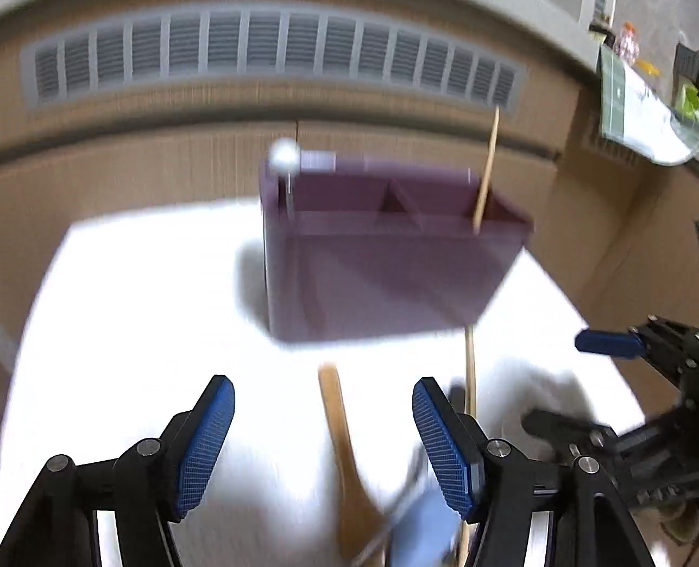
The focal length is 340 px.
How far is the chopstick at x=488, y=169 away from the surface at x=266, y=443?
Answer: 27.7 cm
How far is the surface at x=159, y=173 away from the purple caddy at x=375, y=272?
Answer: 26.8 cm
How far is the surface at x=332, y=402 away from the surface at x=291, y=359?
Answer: 4.3 cm
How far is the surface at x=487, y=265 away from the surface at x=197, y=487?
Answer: 21.9 cm
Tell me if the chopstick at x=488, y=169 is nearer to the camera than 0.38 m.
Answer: yep
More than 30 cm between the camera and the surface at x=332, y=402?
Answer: nope
